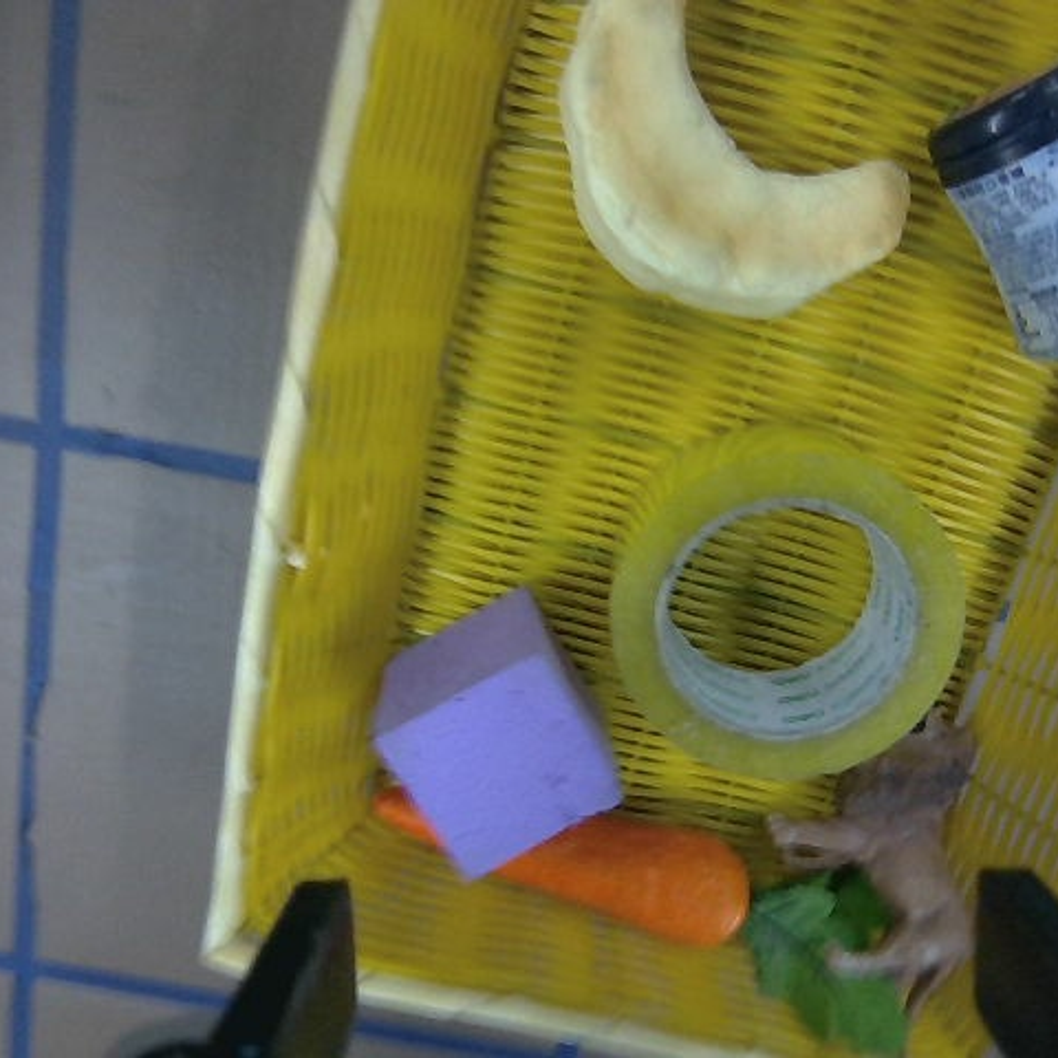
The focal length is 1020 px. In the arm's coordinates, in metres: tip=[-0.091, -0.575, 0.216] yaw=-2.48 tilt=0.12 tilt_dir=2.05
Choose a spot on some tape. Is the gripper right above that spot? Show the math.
Tape: at (814, 717)
Where the gripper would land: (634, 595)
Gap right in the image ≈ 0.060 m
Gap up in the image ≈ -0.045 m
Image right, in the arm's axes = (cos(yaw), sin(yaw)) = (cos(-2.48), sin(-2.48)) = (-0.789, -0.614)
Image up, in the arm's axes = (-sin(yaw), cos(yaw)) = (0.614, -0.789)
Move = gap right * image right + gap up * image up = 0.060 * (-0.789, -0.614) + (-0.045) * (0.614, -0.789) = (-0.075, -0.001) m
New position = tip + move = (-0.091, -0.575) + (-0.075, -0.001) = (-0.166, -0.576) m
Distance to move = sqrt((-0.075)^2 + (-0.001)^2) = 0.075 m
Lined up (within 0.02 m)? 0.075 >= 0.02, so no
